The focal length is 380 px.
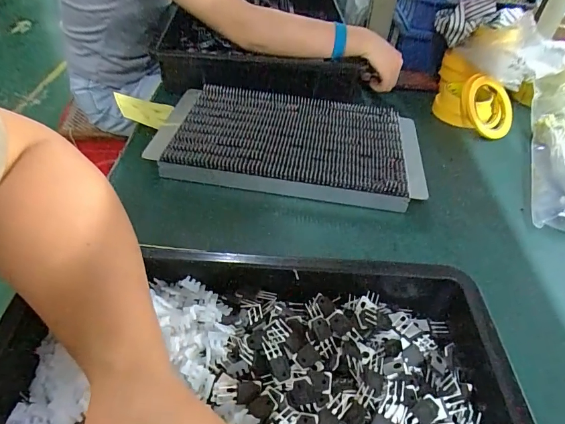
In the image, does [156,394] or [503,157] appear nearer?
[156,394]

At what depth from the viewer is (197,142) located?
0.539 metres

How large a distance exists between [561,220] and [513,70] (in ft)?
1.014

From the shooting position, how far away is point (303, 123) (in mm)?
607

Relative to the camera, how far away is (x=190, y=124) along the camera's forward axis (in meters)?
0.580

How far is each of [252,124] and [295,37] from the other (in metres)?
0.199

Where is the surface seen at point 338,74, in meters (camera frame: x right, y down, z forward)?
(0.101, -0.247, 0.731)

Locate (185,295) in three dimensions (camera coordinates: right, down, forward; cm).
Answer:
(-8.2, 7.2, 32.0)

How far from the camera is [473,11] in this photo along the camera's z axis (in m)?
0.781

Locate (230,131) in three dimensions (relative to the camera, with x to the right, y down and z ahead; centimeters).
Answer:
(-7.5, -11.3, 57.4)

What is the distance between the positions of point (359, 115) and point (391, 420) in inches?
19.36

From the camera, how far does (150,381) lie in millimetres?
183

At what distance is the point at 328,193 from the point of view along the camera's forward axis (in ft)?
1.683

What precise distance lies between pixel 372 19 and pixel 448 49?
281 mm

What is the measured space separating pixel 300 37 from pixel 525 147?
432 mm

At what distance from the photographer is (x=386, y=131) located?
0.618 metres

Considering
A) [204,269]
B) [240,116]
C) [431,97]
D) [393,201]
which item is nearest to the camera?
[204,269]

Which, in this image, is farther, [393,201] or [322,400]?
[393,201]

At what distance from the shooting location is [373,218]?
0.516 m

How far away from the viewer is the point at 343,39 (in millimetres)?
711

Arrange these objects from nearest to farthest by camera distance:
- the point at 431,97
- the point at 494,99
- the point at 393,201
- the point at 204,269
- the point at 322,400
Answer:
the point at 322,400, the point at 204,269, the point at 393,201, the point at 494,99, the point at 431,97

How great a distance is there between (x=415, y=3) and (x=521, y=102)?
0.305m
